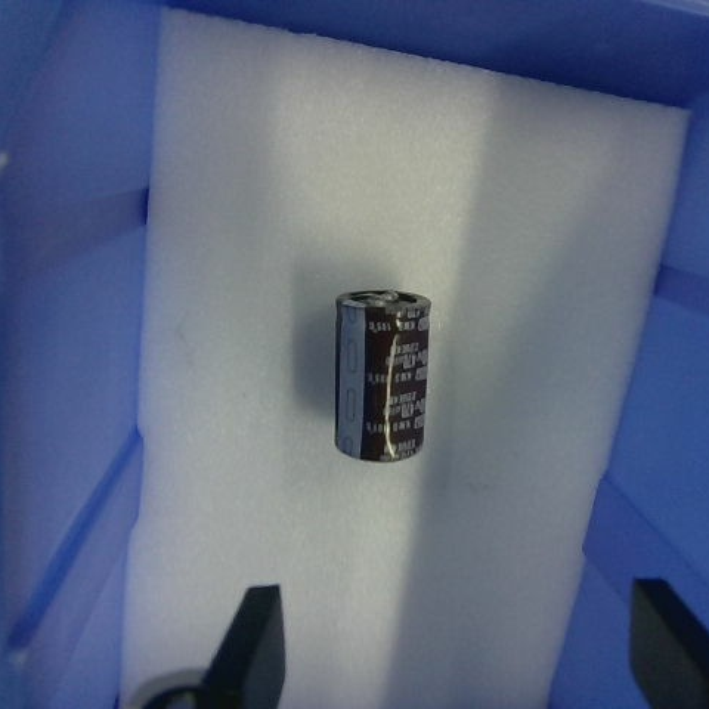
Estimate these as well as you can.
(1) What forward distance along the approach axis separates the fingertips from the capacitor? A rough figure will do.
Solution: 2 inches
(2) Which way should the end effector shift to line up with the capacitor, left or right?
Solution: Left
